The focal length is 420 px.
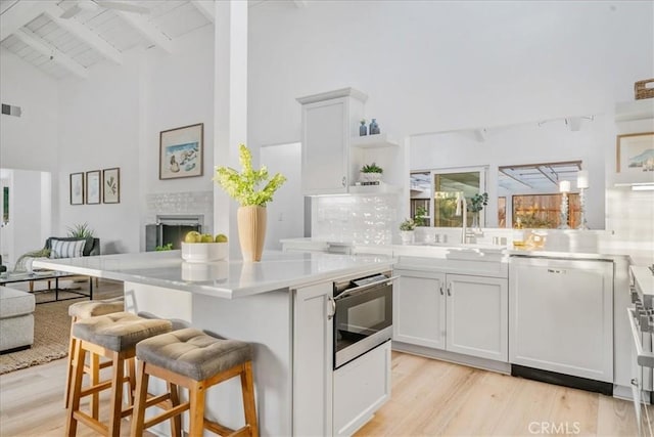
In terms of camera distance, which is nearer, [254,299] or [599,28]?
[254,299]

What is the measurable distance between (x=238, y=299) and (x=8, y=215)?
788 centimetres

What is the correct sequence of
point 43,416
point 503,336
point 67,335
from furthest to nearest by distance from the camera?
point 67,335 → point 503,336 → point 43,416

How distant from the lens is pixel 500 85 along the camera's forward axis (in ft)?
12.0

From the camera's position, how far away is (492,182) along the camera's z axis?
6.06 m

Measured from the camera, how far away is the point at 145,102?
6.96 meters

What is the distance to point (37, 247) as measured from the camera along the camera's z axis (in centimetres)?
794

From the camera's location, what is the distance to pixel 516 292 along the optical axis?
303 centimetres

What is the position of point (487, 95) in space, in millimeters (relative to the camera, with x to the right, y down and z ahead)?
(1436, -1094, 3705)

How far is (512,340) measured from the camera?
3.04 m

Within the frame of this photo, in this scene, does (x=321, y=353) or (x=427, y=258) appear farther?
(x=427, y=258)

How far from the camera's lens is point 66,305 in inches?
203

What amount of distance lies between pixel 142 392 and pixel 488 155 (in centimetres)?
564

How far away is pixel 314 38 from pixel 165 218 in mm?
3652

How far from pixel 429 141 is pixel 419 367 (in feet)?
14.0

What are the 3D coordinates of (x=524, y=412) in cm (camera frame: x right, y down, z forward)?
(120, 118, 252)

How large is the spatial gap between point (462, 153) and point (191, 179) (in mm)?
4165

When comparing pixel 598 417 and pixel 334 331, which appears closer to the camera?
pixel 334 331

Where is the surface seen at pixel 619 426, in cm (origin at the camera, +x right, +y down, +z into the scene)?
(166, 118, 235)

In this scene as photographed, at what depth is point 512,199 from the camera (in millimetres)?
6207

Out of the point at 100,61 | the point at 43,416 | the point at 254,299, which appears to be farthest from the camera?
the point at 100,61

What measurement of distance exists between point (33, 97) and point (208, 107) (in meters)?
4.07

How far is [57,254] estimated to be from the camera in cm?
663
